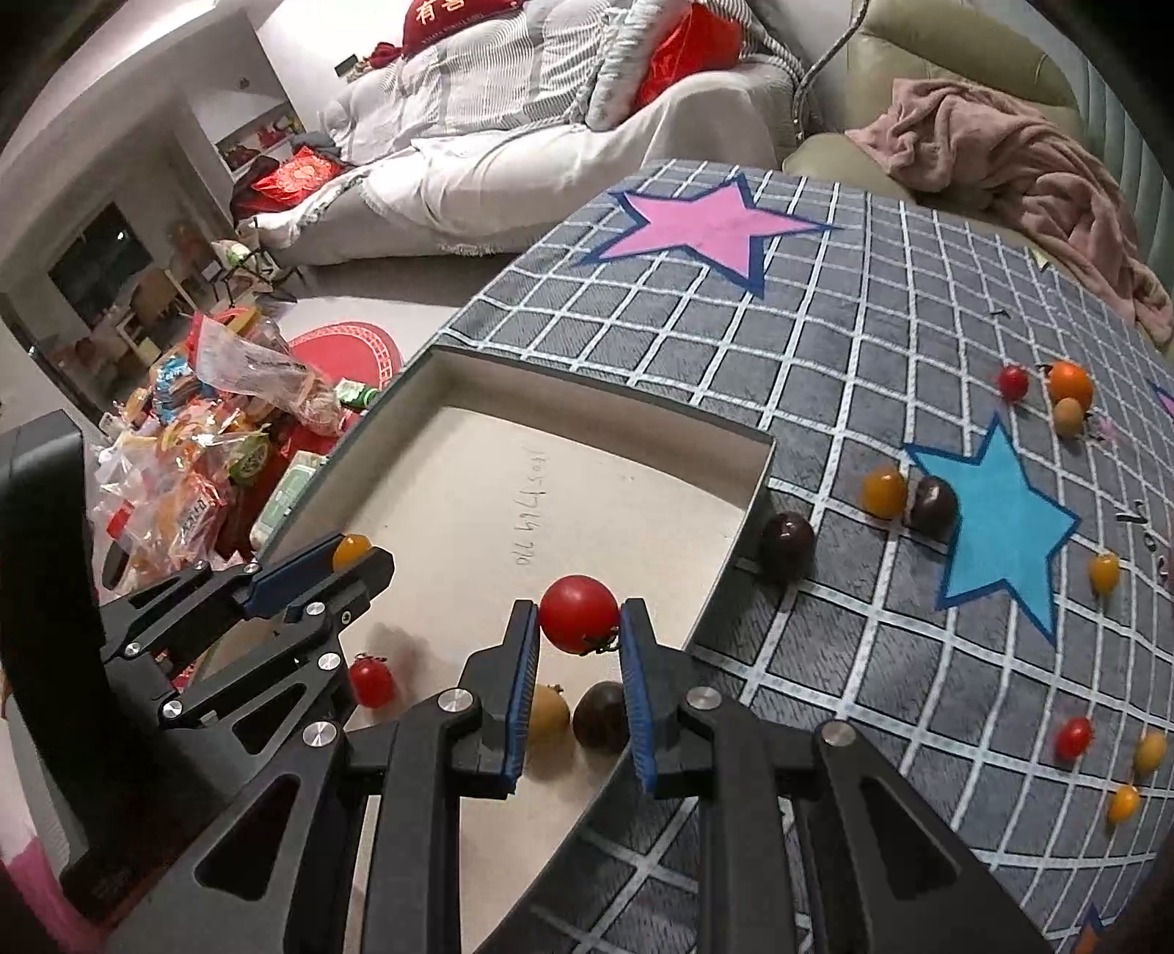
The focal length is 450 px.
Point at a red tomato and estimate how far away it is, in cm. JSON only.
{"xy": [578, 613], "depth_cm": 11.3}
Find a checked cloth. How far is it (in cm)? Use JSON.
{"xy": [844, 353], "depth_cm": 22.4}
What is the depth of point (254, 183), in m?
1.44
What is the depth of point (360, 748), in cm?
6.6
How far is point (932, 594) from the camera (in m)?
0.15
